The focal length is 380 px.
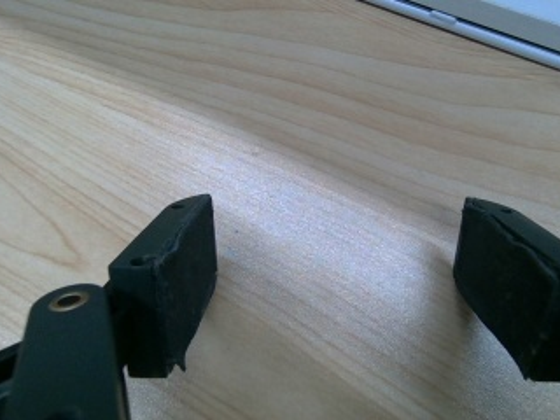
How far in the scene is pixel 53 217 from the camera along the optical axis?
4.63 inches

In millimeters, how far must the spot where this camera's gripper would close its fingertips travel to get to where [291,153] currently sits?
31

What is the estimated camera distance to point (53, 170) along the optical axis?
12.6cm

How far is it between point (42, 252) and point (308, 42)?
0.385ft

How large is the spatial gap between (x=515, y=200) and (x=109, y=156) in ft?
0.426

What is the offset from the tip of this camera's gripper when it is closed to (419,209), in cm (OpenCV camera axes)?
(2.6, -0.7, 0.1)

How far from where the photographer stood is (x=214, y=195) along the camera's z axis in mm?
119

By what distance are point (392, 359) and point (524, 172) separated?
7.4 cm

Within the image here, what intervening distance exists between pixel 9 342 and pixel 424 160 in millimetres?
127

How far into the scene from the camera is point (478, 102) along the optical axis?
0.131m

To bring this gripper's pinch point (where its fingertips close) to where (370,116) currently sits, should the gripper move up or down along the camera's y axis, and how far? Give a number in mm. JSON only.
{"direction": "up", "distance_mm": 39}

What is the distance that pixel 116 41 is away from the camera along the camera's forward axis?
155 mm

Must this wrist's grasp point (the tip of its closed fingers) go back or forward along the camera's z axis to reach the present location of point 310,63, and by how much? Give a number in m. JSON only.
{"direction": "forward", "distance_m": 0.033}

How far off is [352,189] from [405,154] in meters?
0.023

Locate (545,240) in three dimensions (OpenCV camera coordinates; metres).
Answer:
(0.049, 0.006, 0.066)

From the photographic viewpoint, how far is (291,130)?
0.424ft

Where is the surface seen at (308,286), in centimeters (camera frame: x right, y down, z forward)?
(0.8, 2.1, 10.3)

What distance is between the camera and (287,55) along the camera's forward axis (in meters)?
0.147

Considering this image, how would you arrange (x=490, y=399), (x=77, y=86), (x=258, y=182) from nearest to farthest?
(x=490, y=399), (x=258, y=182), (x=77, y=86)

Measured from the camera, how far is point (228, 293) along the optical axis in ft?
0.339

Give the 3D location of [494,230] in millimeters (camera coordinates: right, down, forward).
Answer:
(44, 4, 74)

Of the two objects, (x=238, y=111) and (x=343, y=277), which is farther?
(x=238, y=111)

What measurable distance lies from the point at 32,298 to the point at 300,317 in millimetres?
72

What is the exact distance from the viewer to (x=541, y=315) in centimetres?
6.1

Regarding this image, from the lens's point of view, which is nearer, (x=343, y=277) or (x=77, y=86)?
(x=343, y=277)

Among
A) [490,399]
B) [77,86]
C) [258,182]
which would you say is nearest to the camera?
[490,399]

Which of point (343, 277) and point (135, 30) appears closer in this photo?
point (343, 277)
